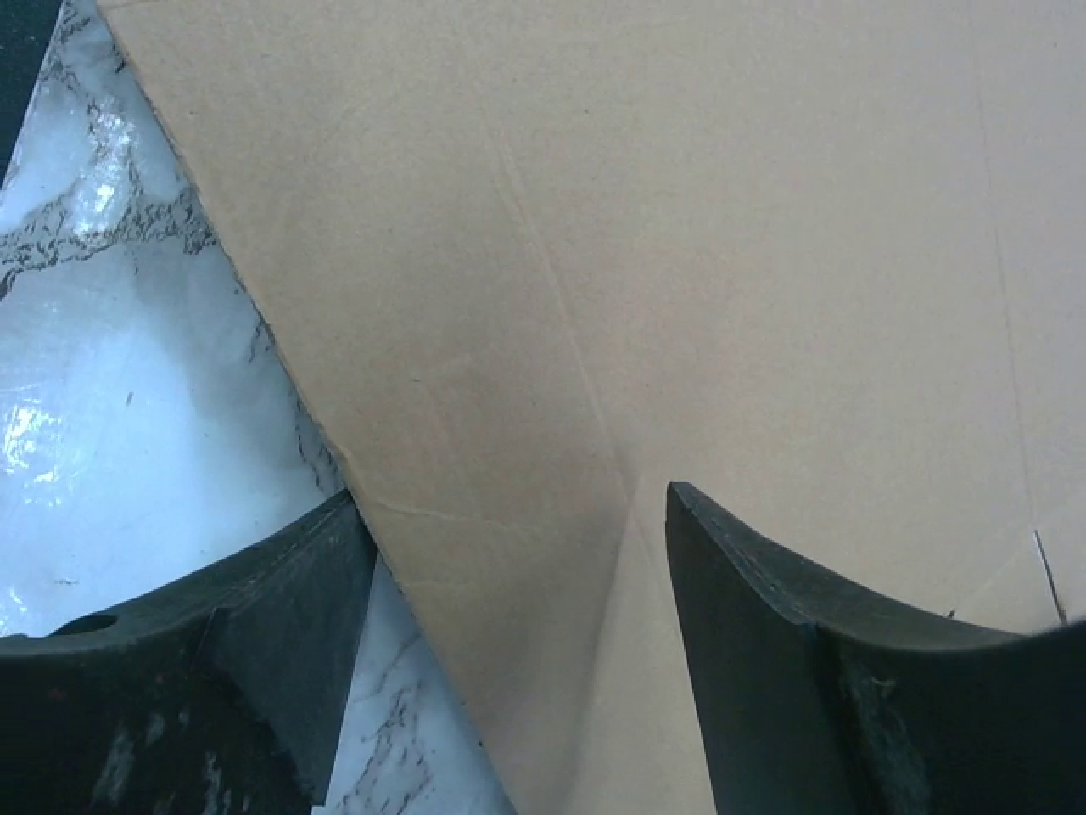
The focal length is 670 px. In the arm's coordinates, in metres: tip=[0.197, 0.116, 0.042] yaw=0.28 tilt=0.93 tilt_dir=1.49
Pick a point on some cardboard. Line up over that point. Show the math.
Cardboard: pixel (570, 255)
Going straight down, the gripper lands at: (493, 490)
Offset right in the picture: about 0.021 m
Offset up in the picture: about 0.058 m
Picture right, in the arm's axes = (cos(yaw), sin(yaw)) = (cos(0.28), sin(0.28)) = (0.961, 0.276)
Picture up, in the arm's axes = (-sin(yaw), cos(yaw)) = (-0.276, 0.961)
Move = offset right * picture right + offset up * picture up = 0.021 * (0.961, 0.276) + 0.058 * (-0.276, 0.961) = (0.004, 0.062) m
New position = tip + move = (0.197, 0.116) + (0.004, 0.062) = (0.201, 0.178) m
Length of the move = sqrt(0.004^2 + 0.062^2) = 0.062 m
Lined up before the move (within 0.02 m)? 0.062 >= 0.02, so no
